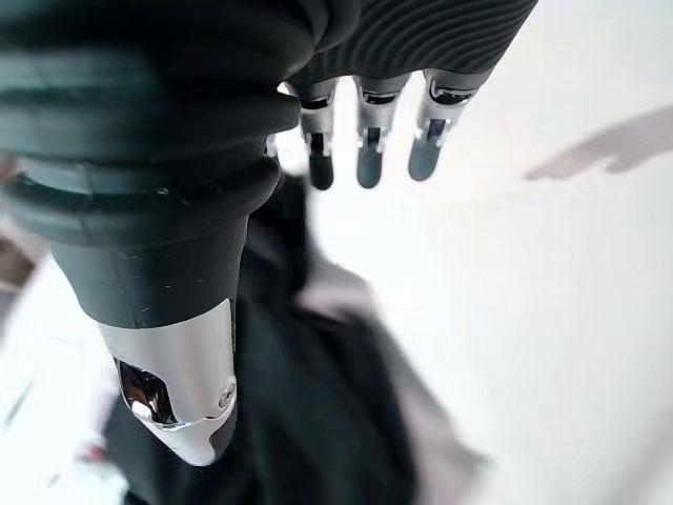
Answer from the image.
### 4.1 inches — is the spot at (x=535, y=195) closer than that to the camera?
No.

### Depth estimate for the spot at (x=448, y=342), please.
10.3 inches.

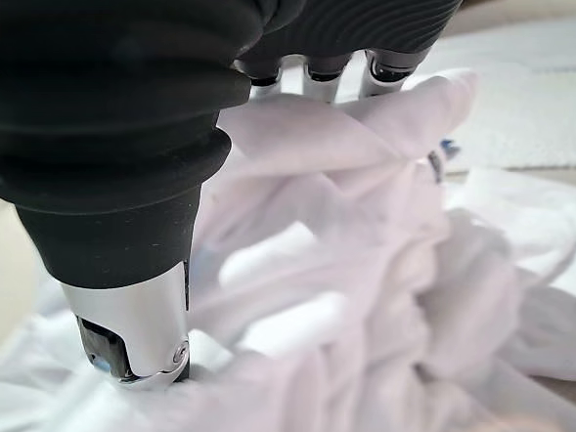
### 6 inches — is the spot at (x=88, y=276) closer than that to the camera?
Yes.

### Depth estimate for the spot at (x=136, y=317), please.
2.7 inches.

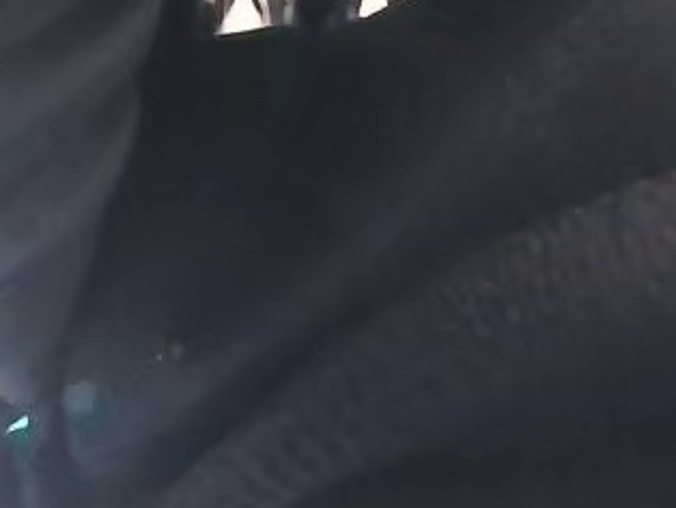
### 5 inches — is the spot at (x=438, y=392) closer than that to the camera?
Yes.

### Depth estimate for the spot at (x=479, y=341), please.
2.8 inches.

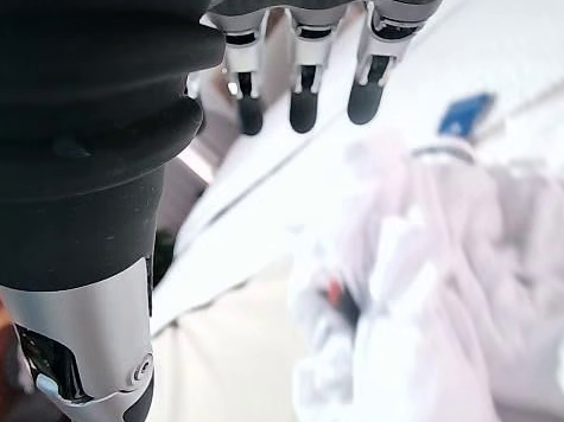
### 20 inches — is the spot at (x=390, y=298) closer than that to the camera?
Yes.

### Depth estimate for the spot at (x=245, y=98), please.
7.2 inches.

